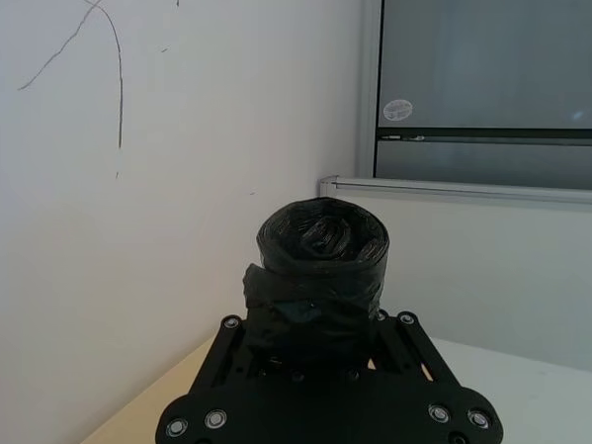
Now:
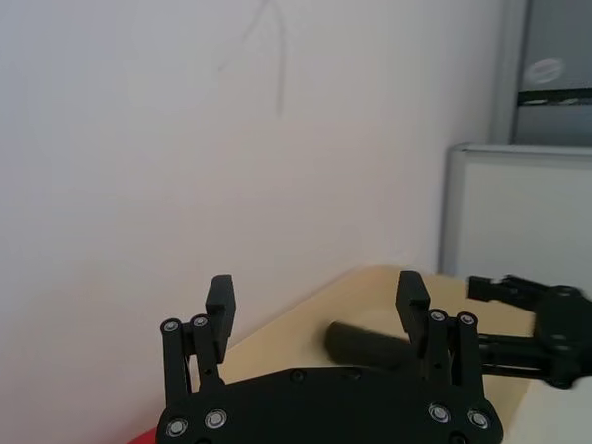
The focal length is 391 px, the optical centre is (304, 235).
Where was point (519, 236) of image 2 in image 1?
[386, 266]
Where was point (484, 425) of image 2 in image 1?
on the gripper
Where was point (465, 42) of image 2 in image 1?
[328, 77]
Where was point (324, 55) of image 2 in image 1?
[177, 80]
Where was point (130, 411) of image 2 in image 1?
out of view
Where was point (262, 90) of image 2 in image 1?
[93, 117]
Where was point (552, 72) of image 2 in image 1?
[403, 111]
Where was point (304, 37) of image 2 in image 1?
[151, 56]
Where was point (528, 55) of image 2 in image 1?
[382, 94]
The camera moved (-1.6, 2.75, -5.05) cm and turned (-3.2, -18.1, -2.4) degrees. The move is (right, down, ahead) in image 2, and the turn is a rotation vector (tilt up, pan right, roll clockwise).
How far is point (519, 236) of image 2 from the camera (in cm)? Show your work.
Match in image 1: (386, 266)
Lens distortion: small
Corrected for the turn = (386, 266) rotated by (3.2, 18.1, 2.4) degrees = (528, 253)
Shift in y = 253 - 236 = 17 px
Pixels from centre = 253 - 235 = 18 px
Depth = (focal length × move down - pixels from centre × move ahead) / shift = (391 × 2.75 - 18 × (-5.05)) / 17 = (1075.25 - (-90.9)) / 17 = 1166.15 / 17 = 68.6 cm
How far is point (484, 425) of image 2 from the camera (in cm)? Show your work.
Match in image 1: it moves with the camera, so can't triangulate
Depth ≈ 10.2 cm
